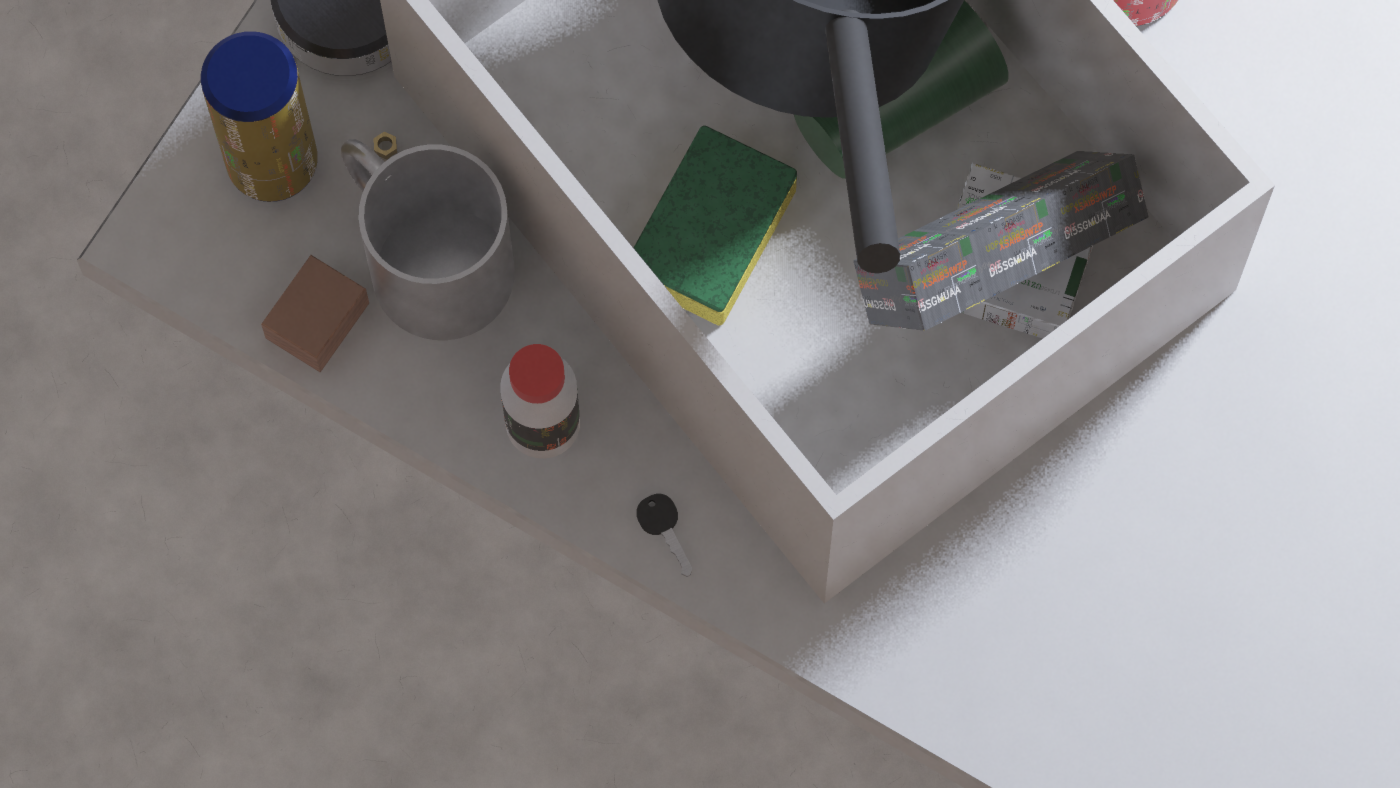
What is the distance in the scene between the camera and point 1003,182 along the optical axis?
2370 millimetres

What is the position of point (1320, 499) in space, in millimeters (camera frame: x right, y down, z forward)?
(348, 59, 2346)

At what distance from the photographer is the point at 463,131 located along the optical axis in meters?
2.35

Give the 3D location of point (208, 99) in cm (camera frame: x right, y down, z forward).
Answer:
(-26.8, -16.0, 227.9)

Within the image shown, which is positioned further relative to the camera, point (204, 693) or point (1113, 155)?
point (204, 693)

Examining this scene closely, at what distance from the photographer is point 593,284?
2.31 metres

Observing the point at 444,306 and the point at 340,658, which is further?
the point at 340,658

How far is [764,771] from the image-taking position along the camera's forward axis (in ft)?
10.11

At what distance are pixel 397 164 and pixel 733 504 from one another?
0.27m

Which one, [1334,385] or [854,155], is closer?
[854,155]

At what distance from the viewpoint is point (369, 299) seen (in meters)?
2.38

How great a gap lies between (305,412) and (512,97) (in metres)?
0.80

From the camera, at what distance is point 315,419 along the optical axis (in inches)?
124.62

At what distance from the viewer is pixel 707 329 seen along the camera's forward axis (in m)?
2.37

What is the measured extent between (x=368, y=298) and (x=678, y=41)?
0.808 feet

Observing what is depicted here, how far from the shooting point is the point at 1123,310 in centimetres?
222.4

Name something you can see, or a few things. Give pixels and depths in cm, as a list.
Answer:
- mug (433, 237): 238.9 cm
- key (663, 525): 233.8 cm

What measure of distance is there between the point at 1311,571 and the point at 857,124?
0.40m
